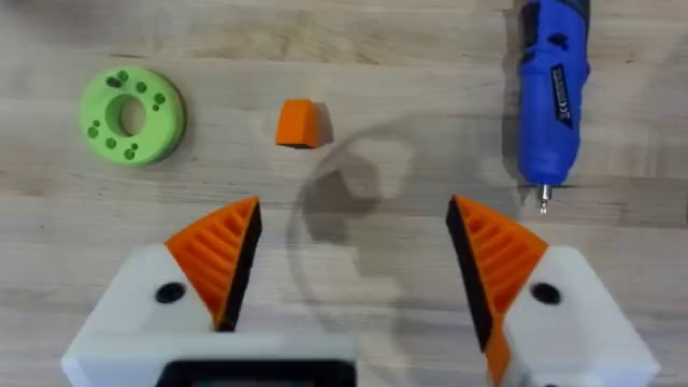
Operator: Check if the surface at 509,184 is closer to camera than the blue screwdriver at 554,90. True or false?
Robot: false
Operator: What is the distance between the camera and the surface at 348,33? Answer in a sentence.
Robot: The surface at 348,33 has a depth from the camera of 36.0 cm.
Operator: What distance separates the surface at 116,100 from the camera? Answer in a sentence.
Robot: The z-distance from the camera to the surface at 116,100 is 35.4 cm.
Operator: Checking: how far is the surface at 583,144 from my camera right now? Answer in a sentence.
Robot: Along the camera's viewing axis, the surface at 583,144 is 35.8 cm out.
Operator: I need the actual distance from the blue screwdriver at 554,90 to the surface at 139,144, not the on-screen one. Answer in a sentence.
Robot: The real-world distance between the blue screwdriver at 554,90 and the surface at 139,144 is approximately 35.6 cm.
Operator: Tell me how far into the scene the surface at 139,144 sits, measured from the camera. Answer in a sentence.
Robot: The surface at 139,144 has a depth from the camera of 35.2 cm.
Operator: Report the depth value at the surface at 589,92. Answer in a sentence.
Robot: The camera is separated from the surface at 589,92 by 35.5 cm.
